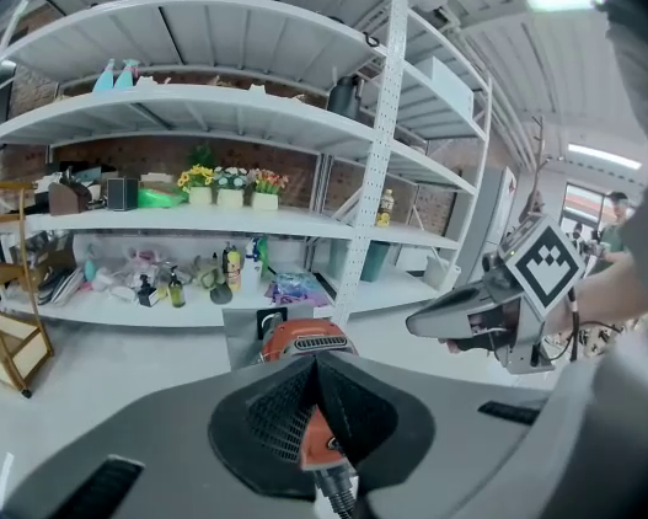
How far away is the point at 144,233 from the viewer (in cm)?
93.0

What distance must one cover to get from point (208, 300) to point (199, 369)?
0.314m

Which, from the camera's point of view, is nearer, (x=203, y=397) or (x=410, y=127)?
(x=203, y=397)

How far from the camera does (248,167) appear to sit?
3.594 feet

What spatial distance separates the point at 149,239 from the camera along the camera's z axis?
3.090 ft

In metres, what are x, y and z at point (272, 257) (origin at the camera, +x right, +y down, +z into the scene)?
(-0.385, -0.015, 1.359)

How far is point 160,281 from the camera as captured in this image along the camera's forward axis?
0.775 m

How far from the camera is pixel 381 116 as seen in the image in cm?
65.6

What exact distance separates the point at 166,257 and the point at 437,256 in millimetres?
2066

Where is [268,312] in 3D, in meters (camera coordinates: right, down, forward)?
(-0.150, 0.146, 0.481)

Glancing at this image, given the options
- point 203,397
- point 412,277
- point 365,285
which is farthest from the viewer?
point 412,277

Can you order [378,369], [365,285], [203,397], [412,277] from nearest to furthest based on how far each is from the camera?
[203,397] < [378,369] < [365,285] < [412,277]

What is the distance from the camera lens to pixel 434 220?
6.765 ft

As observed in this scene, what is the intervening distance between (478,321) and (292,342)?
0.288 meters

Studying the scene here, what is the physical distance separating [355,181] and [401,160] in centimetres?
55.4

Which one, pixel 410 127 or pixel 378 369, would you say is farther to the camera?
pixel 410 127

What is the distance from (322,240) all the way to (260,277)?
632 millimetres

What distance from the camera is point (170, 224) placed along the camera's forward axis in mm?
508

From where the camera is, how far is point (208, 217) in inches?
22.29

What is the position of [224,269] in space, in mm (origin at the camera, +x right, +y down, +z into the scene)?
(-605, 62, 1045)

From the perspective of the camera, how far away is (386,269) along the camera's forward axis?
1.655 m

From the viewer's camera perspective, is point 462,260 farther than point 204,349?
Yes

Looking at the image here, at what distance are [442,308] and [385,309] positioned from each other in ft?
4.188
